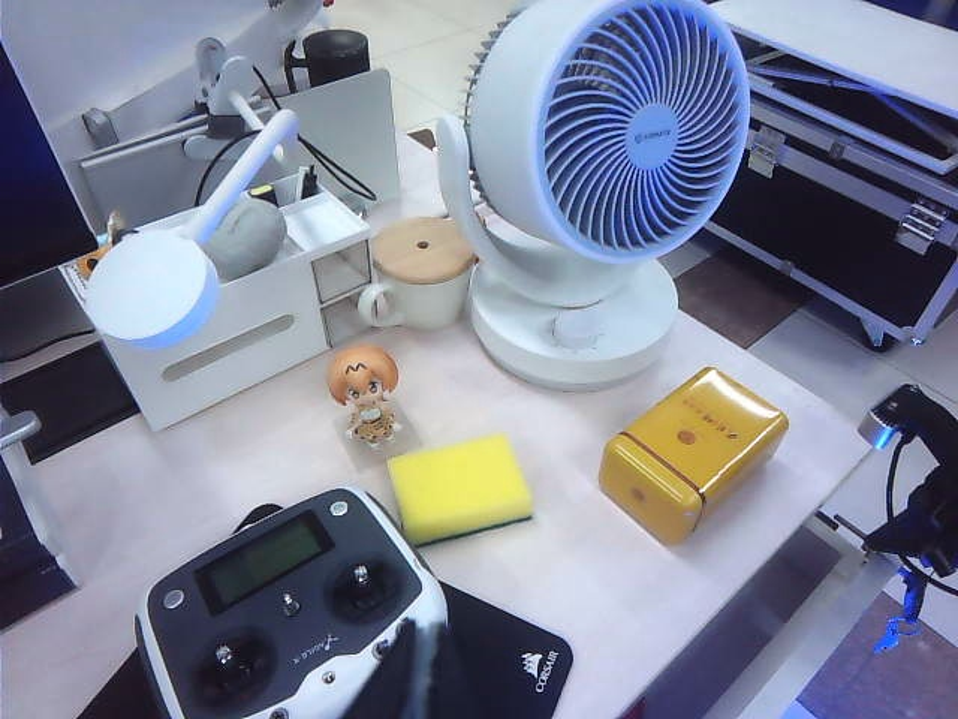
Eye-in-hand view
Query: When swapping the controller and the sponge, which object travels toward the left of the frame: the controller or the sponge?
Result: the sponge
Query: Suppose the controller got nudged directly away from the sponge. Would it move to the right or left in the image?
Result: left
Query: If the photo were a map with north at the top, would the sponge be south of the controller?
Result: no
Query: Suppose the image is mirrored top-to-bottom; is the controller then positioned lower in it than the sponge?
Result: no
